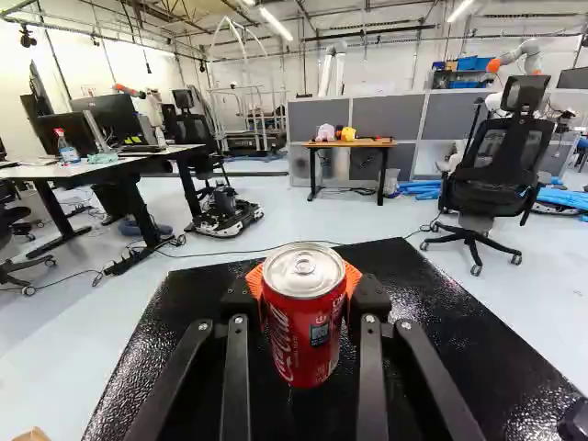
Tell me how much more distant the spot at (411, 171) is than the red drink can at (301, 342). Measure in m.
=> 2.79 metres
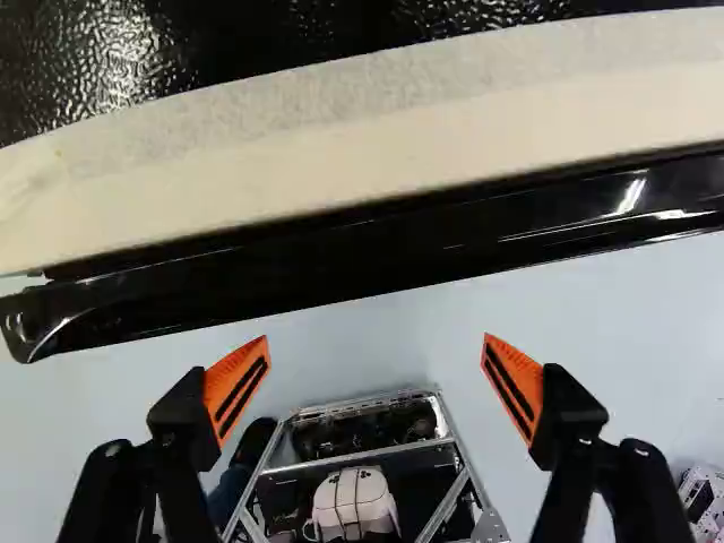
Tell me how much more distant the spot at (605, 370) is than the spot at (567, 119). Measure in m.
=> 0.83 metres
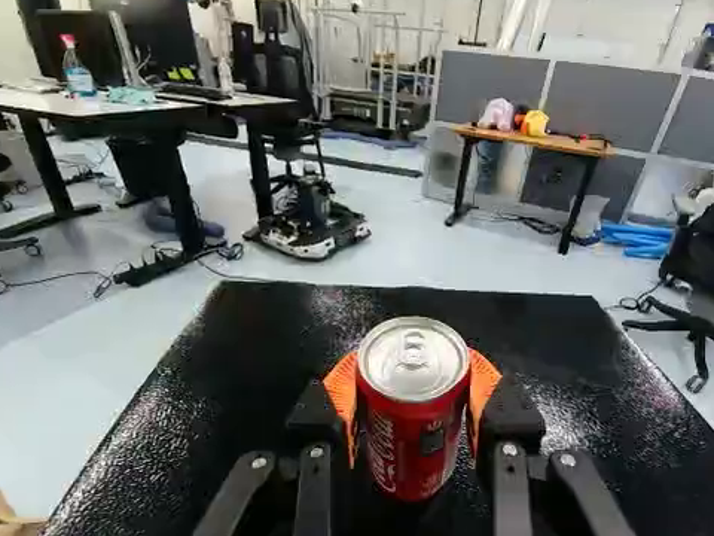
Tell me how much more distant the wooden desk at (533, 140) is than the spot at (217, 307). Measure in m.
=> 1.81 metres
